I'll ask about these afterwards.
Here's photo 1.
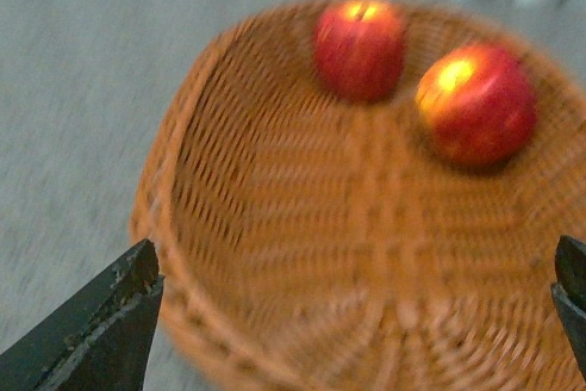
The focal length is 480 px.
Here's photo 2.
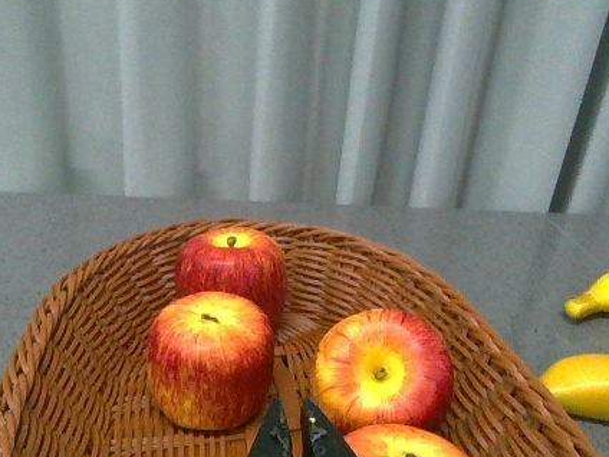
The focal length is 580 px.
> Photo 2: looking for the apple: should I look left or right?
Left.
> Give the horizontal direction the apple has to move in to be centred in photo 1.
Left.
